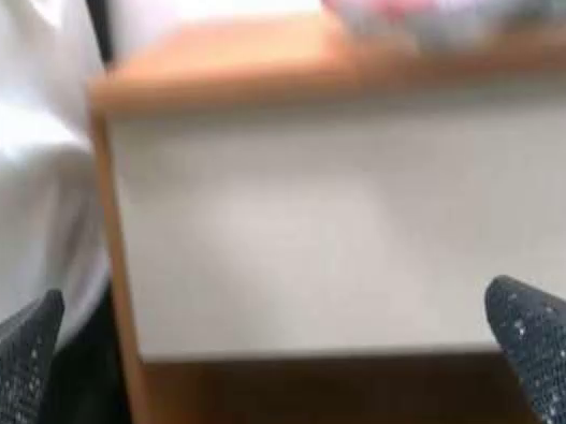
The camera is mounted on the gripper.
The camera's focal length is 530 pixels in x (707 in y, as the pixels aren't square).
The distance from the camera to point (505, 199) is 375 mm.
Point (4, 133) sits 363 mm from the camera.
Point (155, 232) appears at a camera distance of 392 mm.
Relative to the camera, point (279, 116) sits at a depth of 365 mm.
The estimated depth of point (168, 202) from the camera is 386 mm.
The distance from the camera to point (385, 185) is 376 mm.
